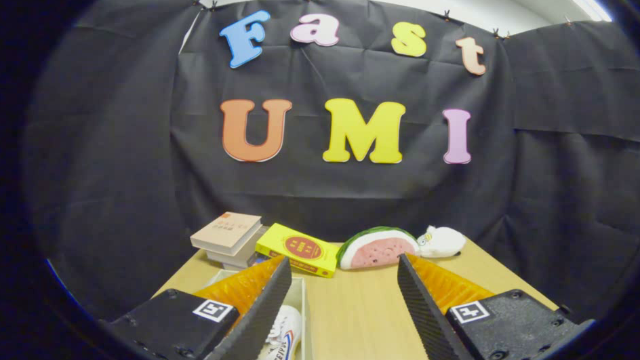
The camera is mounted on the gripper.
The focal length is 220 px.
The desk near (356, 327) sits 41 cm from the camera.
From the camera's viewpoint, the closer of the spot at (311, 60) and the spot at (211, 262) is the spot at (211, 262).
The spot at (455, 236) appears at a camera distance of 67 cm.
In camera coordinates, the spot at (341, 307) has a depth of 49 cm.
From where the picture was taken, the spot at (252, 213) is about 95 cm away.
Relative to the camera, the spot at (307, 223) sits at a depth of 96 cm.
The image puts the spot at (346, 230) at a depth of 96 cm.
